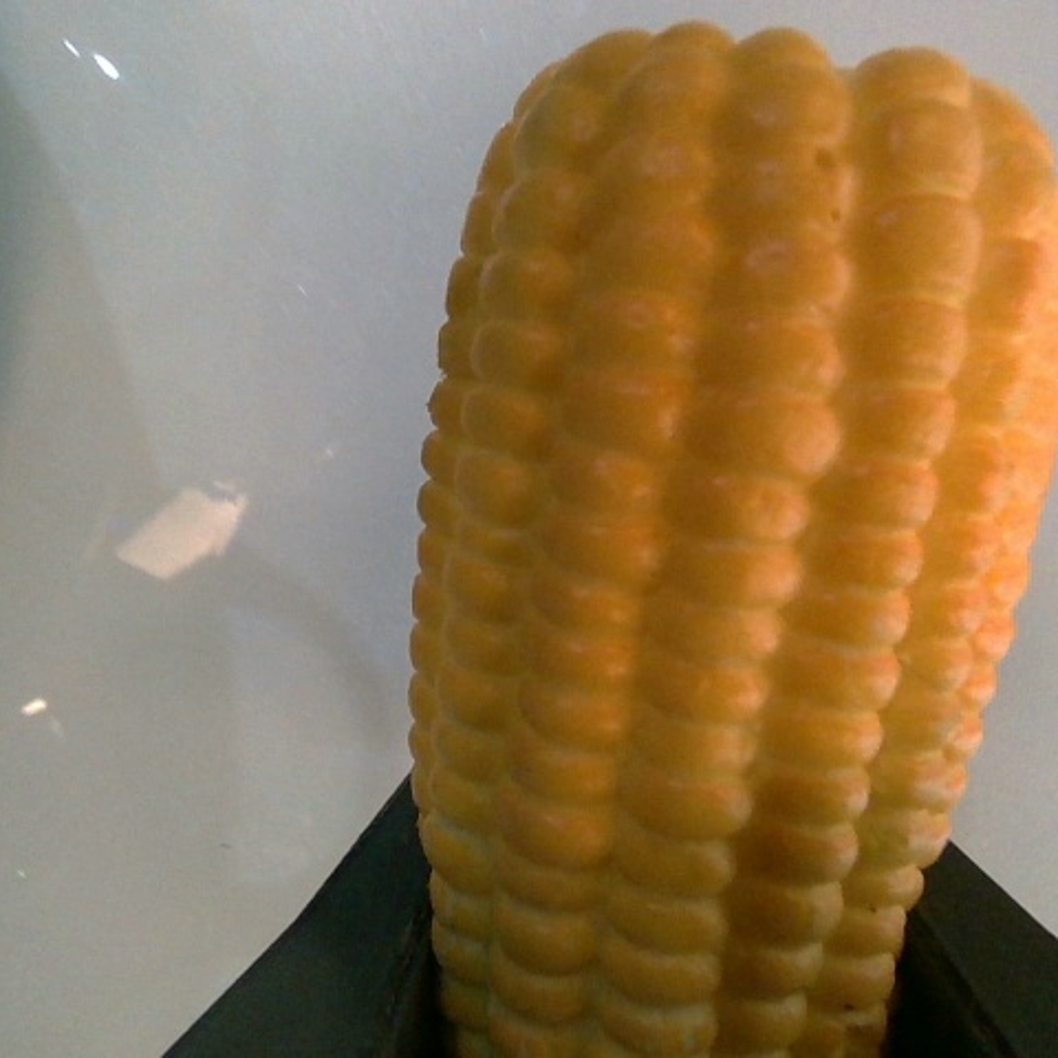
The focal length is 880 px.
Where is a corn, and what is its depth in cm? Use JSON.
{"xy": [761, 331], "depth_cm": 5.5}
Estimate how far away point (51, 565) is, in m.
0.19
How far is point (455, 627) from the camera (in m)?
0.06
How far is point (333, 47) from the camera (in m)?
0.19
